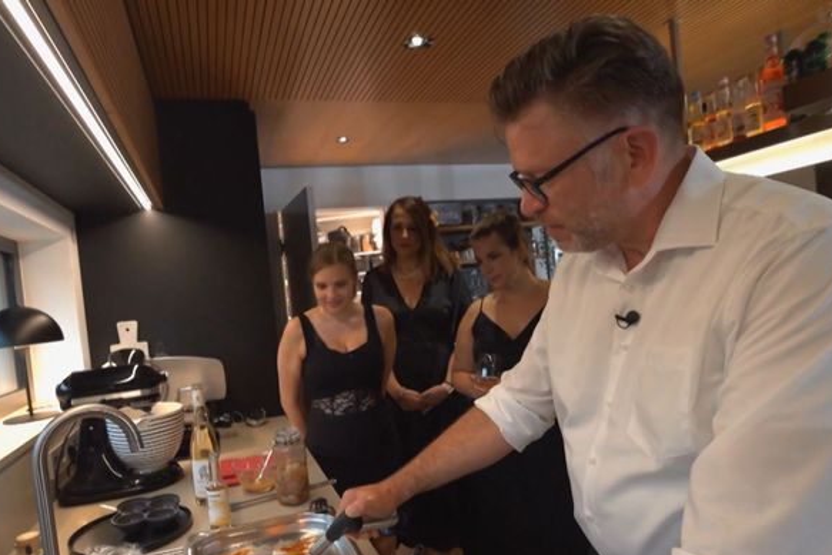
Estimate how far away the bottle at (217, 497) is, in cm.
121.8
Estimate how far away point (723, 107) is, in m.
1.794
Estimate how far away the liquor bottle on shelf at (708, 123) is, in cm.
183.8
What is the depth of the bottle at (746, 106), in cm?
169.9
